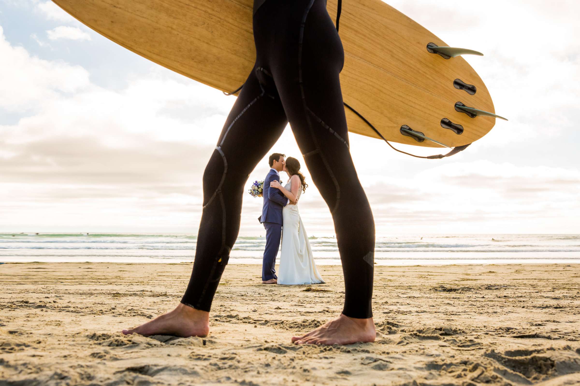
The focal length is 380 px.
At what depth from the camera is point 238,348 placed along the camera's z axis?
1324mm

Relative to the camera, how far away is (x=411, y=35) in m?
2.54

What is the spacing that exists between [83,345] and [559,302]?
3.12m

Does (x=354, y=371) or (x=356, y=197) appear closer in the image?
(x=354, y=371)

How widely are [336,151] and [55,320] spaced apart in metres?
1.56

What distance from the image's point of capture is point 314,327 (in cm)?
178

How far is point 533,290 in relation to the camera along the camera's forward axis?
12.2 feet

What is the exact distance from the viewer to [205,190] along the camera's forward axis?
1568 millimetres

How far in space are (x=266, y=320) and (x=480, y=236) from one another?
3251 cm

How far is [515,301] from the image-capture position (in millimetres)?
2914

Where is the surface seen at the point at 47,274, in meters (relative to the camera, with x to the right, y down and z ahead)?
(-3.55, 1.19, 5.64)

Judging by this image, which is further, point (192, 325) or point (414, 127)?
point (414, 127)

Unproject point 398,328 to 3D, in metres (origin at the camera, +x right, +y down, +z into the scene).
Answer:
(0.48, 0.61, 1.72)

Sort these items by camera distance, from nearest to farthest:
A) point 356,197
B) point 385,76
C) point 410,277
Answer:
point 356,197 → point 385,76 → point 410,277

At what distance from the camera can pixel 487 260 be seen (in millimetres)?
10492

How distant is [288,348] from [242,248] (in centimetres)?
1337

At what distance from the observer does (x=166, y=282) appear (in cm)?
464

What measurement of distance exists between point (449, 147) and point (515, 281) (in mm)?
3108

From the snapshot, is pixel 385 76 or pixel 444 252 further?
pixel 444 252

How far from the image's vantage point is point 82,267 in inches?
275

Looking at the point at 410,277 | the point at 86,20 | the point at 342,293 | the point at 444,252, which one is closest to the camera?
the point at 86,20

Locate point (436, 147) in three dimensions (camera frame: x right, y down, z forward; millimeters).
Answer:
(970, -305, 2551)

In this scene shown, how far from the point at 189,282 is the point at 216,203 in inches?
12.7
